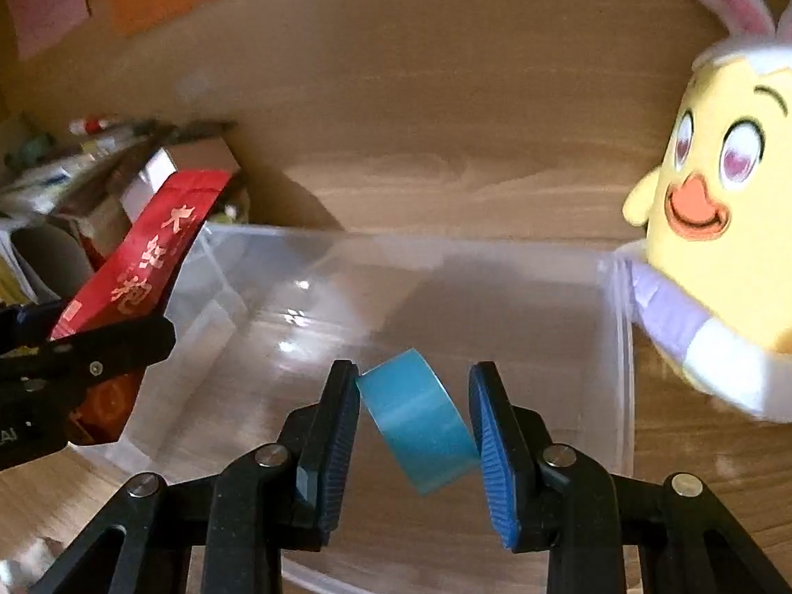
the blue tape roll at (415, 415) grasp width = 0.8 inches
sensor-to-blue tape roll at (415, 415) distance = 4.0 inches
